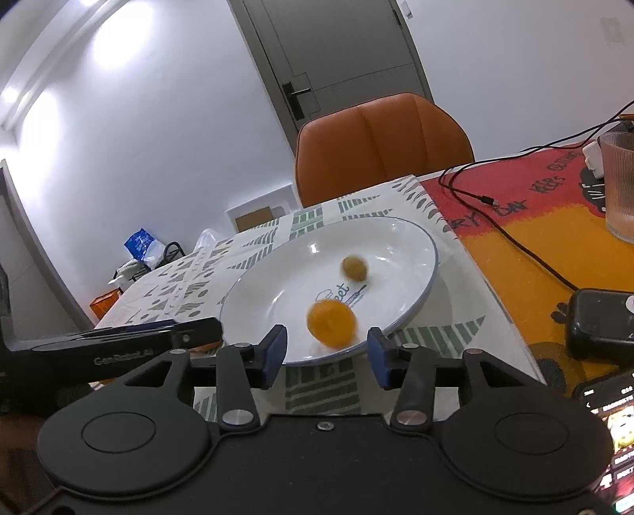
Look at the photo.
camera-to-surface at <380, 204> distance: 44 centimetres.
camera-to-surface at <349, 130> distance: 74 centimetres.
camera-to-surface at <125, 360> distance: 12 centimetres.
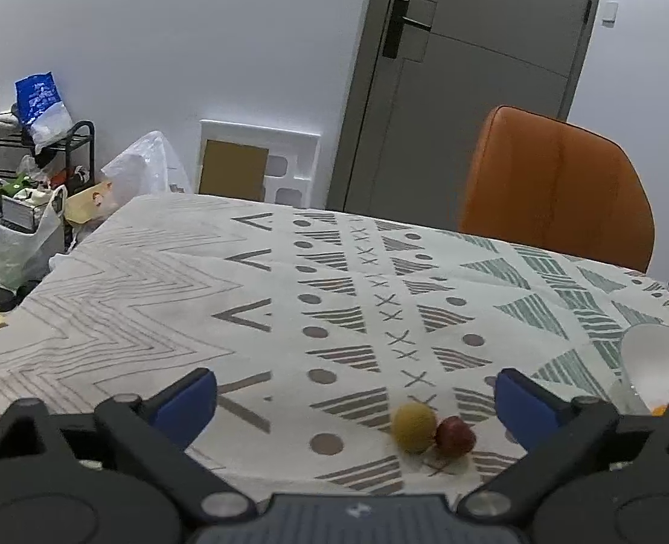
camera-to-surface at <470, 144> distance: 165 centimetres.
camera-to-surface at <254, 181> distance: 165 centimetres.
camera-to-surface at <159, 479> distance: 6 centimetres.
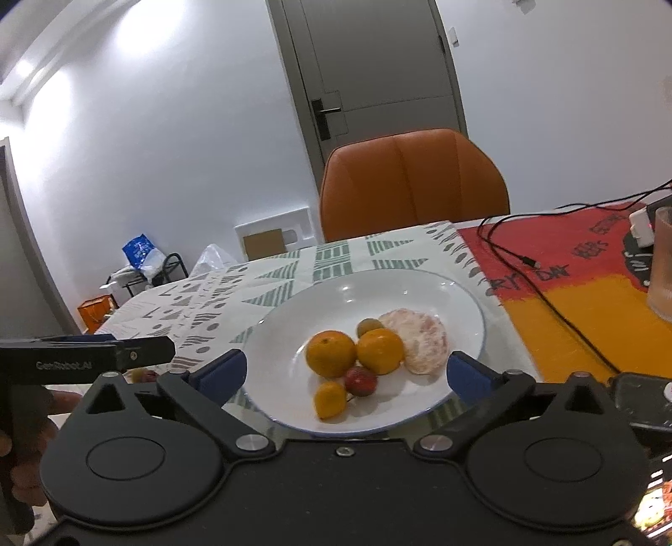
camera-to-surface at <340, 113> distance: 150 centimetres.
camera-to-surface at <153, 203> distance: 172 centimetres.
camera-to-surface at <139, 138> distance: 153 centimetres.
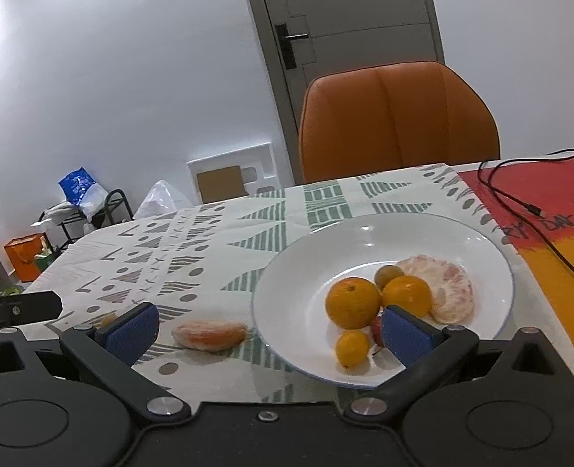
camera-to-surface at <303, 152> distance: 70 centimetres.
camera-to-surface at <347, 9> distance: 138 centimetres.
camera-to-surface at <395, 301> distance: 24 centimetres.
